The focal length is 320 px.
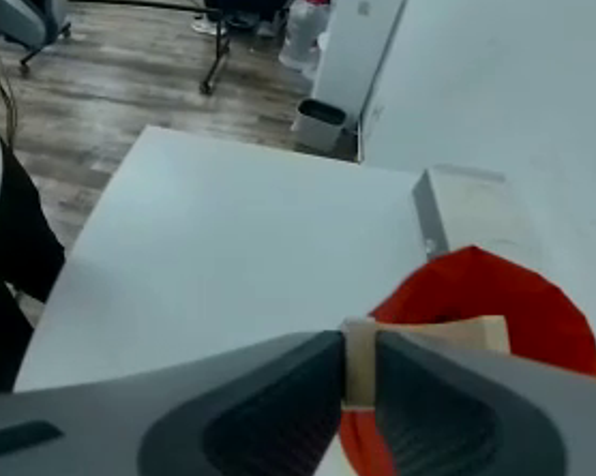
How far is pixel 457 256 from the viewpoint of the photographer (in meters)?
0.212

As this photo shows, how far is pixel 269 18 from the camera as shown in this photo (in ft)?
6.834

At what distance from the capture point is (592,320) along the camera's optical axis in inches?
10.47

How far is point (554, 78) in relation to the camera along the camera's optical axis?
0.333 m

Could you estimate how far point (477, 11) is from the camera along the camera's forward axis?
54.7 centimetres

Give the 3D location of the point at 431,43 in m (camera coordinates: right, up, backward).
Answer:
(0.400, 0.588, -0.809)

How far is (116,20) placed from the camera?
2.060 meters

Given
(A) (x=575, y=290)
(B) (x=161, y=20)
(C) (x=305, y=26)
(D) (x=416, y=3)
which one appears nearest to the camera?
(A) (x=575, y=290)

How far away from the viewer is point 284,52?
77.91 inches

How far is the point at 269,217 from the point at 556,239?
0.381m

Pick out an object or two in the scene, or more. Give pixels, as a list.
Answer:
- small tan wooden block [455, 339]

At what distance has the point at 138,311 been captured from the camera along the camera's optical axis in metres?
0.350

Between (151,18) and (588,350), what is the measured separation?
3.003 meters

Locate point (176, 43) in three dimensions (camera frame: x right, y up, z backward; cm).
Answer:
(-89.9, 130.6, -197.8)

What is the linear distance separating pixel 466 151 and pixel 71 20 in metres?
2.982

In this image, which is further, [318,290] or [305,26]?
[305,26]

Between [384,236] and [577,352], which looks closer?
[577,352]

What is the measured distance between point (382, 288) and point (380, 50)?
132.4 cm
